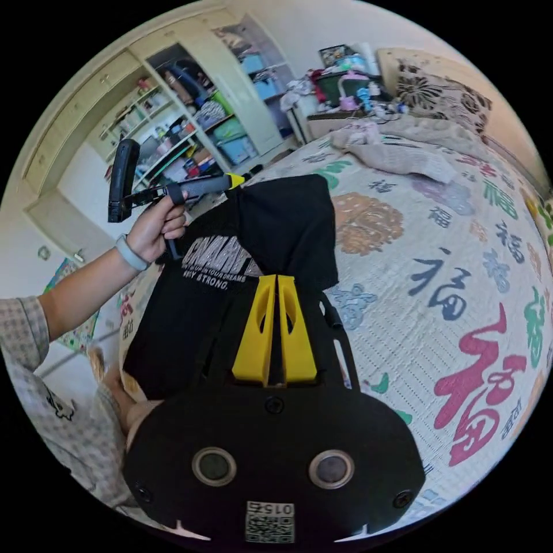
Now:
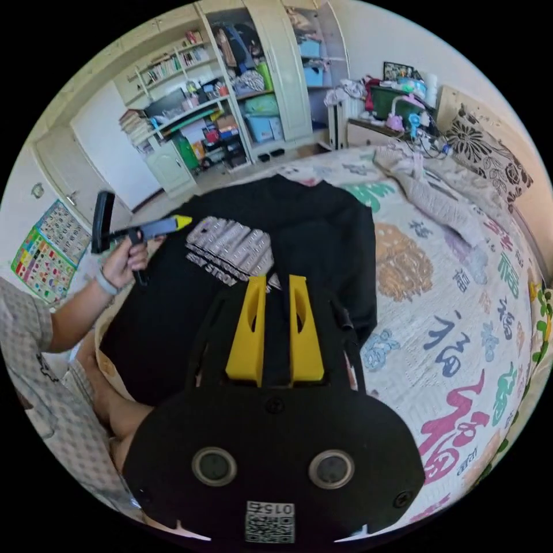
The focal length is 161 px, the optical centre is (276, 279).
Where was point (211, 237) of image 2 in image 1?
[199, 253]
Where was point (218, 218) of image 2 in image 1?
[204, 237]
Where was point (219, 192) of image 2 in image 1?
[202, 216]
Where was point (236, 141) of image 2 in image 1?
[216, 170]
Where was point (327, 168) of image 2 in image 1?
[288, 167]
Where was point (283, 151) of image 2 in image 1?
[261, 166]
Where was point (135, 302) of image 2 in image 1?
[148, 323]
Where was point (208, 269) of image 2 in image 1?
[199, 278]
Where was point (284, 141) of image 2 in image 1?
[260, 156]
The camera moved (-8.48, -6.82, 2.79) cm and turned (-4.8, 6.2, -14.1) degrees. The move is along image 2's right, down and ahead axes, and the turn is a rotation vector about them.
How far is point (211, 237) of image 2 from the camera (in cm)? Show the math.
Match in image 1: (199, 253)
Lens distortion: too large to triangulate
Depth by eye ≈ 40.9 cm
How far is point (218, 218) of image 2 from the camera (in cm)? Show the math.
Match in image 1: (204, 237)
Lens distortion: too large to triangulate
Depth by eye ≈ 44.9 cm
